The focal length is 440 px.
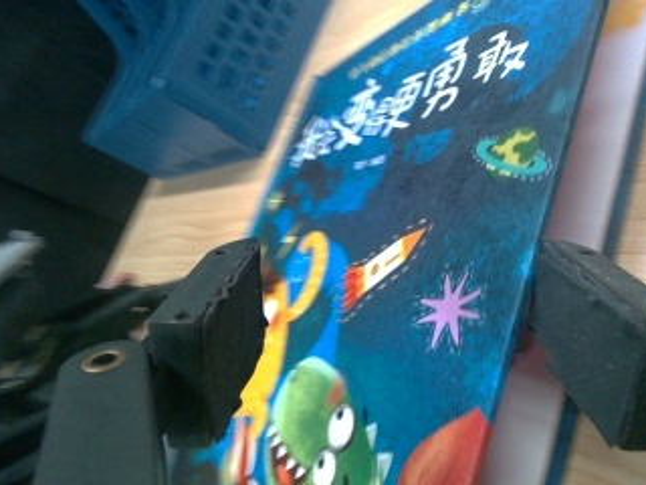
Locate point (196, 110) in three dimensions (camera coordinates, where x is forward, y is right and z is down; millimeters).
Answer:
(319, -89, -94)

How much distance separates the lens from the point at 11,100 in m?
1.10

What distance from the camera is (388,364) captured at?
0.415 ft

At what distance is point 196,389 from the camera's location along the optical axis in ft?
0.24

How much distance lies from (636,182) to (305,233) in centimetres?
14.1

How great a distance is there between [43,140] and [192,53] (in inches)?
40.44

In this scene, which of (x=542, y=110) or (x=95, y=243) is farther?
(x=95, y=243)

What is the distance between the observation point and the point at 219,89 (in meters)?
0.33

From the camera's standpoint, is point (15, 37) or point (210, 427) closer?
point (210, 427)

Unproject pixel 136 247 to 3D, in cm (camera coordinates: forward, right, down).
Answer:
(51.3, -20.9, 0.6)

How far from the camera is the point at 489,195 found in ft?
0.41

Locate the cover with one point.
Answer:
[416, 182]

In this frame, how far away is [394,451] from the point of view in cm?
10.2

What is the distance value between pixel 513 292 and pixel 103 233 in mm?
1296

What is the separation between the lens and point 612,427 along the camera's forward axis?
6.5 cm

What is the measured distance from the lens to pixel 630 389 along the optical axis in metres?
0.06

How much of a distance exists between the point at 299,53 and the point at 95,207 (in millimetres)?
1031

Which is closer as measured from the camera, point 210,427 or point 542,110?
point 210,427
